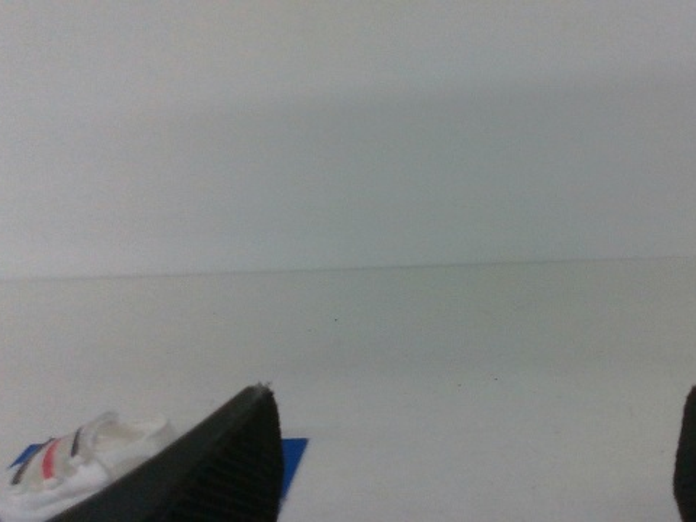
Depth aside, aligning with the sandal @ [76, 463] needs a move of 21.3 centimetres left and 16.2 centimetres down.
The scene depth at the sandal @ [76, 463] is 37.1 centimetres.
